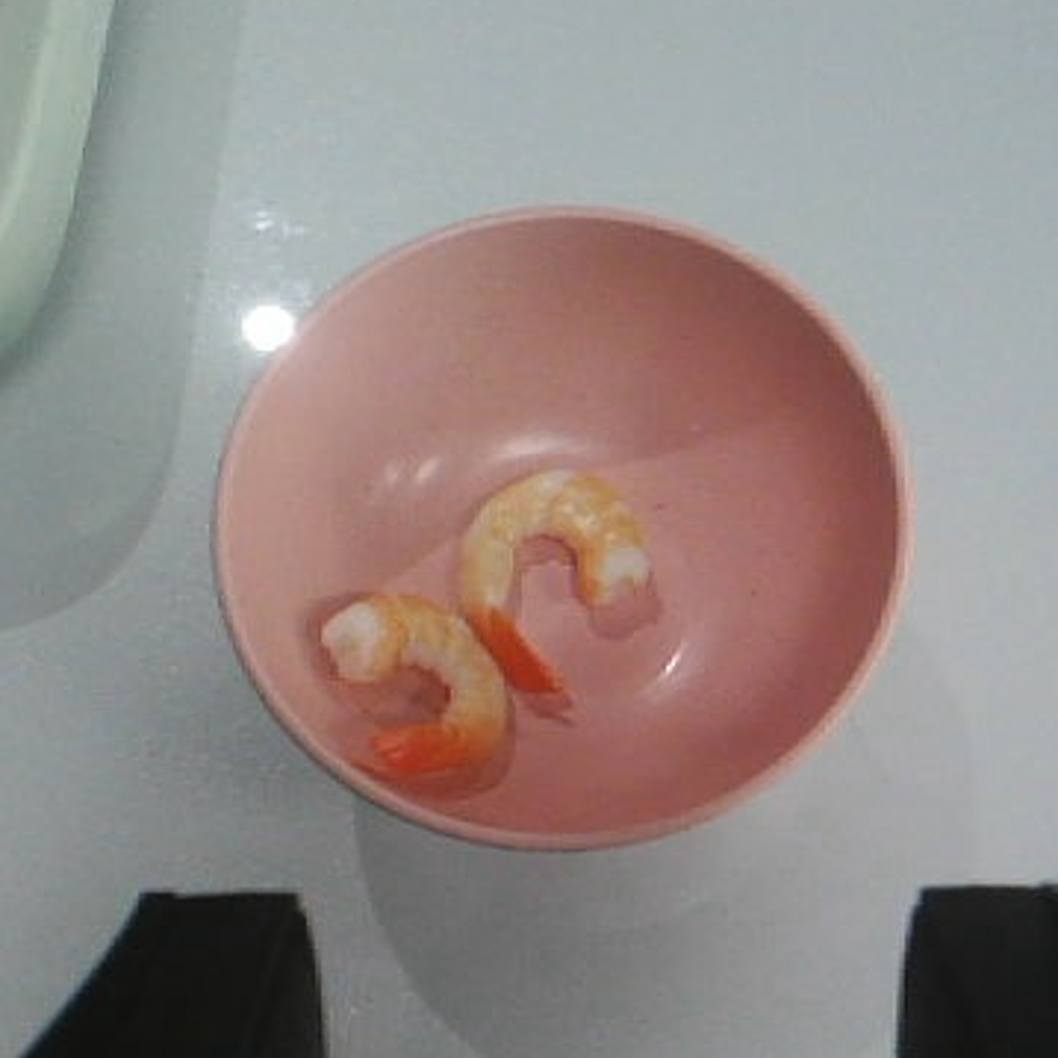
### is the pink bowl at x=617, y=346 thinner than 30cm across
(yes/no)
yes

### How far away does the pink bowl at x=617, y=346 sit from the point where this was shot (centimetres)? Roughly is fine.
about 33cm

